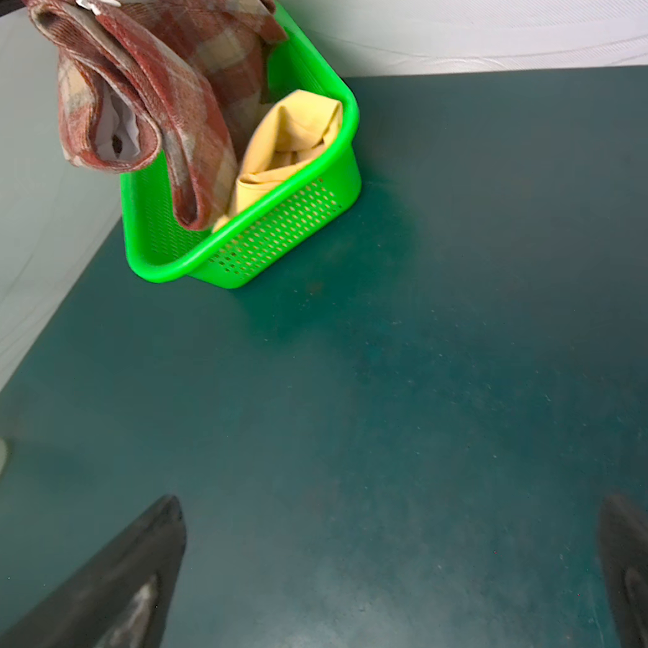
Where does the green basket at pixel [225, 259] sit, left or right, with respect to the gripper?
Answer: I'm going with left.
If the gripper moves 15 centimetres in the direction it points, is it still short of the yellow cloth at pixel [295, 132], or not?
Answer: Yes.
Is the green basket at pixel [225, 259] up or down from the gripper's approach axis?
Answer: It's down in the gripper's frame.
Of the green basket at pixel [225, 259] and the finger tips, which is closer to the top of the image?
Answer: The green basket at pixel [225, 259] is closer to the top edge than the finger tips.
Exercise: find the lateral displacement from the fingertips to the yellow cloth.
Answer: 8.1 centimetres left, approximately.
